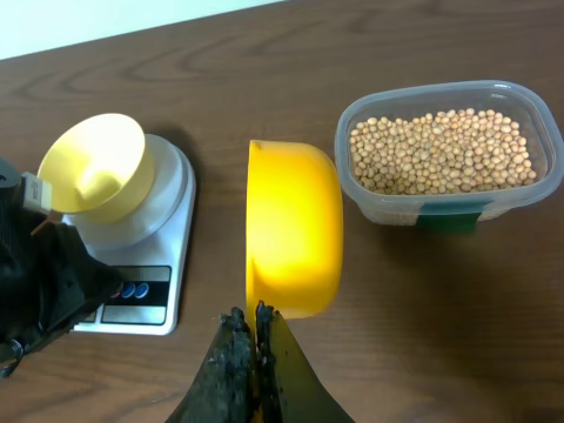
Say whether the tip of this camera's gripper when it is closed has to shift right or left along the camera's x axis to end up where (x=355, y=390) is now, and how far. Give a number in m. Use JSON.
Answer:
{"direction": "right", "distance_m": 0.066}

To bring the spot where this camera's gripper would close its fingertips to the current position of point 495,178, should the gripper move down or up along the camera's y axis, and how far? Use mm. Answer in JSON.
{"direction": "up", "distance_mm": 61}

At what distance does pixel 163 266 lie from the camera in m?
0.35

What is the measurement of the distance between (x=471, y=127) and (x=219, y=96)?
0.29 m

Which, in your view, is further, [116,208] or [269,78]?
[269,78]

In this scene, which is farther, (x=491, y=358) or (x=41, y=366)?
(x=41, y=366)

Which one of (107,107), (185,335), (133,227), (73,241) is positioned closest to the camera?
(73,241)

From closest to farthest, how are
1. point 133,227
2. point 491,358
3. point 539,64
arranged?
point 491,358, point 133,227, point 539,64

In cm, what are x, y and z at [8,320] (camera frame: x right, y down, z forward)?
(-16.5, 6.6, 21.3)

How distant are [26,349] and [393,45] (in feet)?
1.62

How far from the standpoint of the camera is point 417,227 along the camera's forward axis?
35.9 centimetres

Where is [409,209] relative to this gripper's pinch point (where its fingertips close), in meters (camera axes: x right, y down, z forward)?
(0.106, -0.036, 0.205)

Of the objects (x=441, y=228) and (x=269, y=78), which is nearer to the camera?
(x=441, y=228)

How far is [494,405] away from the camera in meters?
0.28

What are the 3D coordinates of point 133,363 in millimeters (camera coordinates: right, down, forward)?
(-136, 139, 334)

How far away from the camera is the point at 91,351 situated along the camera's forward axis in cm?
34.6

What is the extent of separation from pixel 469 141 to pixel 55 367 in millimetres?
428

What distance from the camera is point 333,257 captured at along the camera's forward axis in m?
0.11

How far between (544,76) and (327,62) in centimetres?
22.9

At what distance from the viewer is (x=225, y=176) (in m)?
0.42

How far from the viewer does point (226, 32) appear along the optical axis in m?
0.56

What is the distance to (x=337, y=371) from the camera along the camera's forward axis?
309 millimetres

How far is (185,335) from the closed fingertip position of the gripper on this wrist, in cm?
27.0

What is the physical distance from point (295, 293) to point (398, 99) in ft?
0.94

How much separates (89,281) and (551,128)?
1.179 feet

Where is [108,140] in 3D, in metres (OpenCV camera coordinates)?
(-0.186, -0.076, 0.390)

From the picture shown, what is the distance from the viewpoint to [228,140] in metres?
0.45
